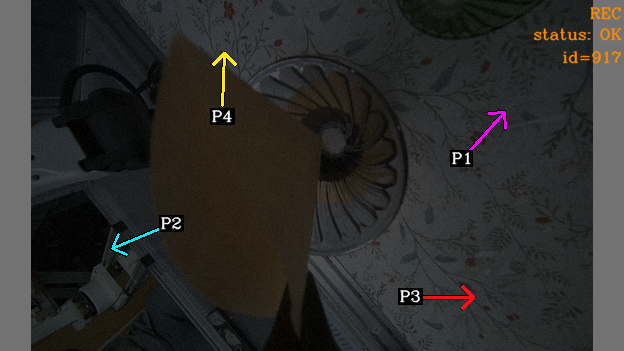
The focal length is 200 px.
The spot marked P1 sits 0.187 m from the camera.
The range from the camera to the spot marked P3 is 0.252 m.
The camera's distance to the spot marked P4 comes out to 0.281 m.
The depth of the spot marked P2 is 0.623 m.
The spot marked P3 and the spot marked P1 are 0.215 m apart.
